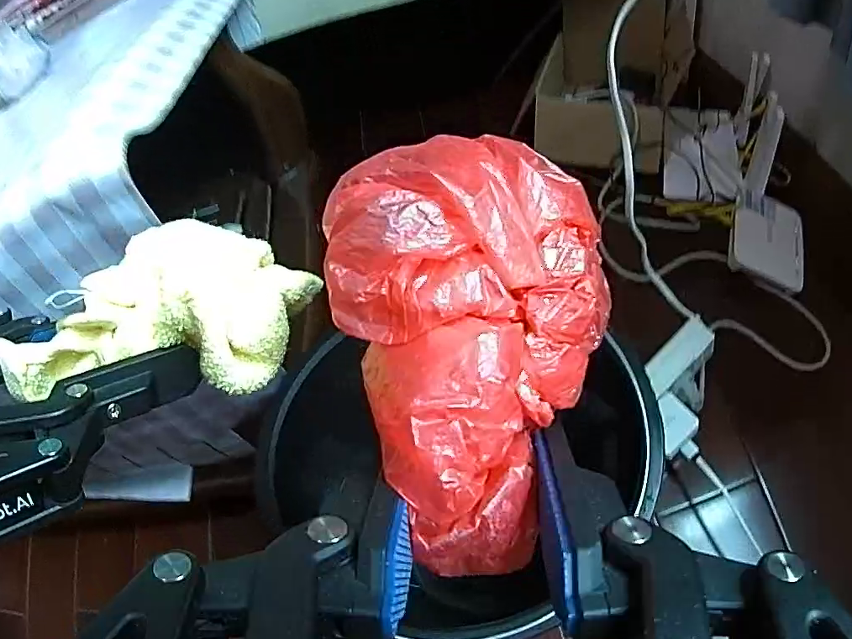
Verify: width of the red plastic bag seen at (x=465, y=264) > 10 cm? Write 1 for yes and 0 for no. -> 0
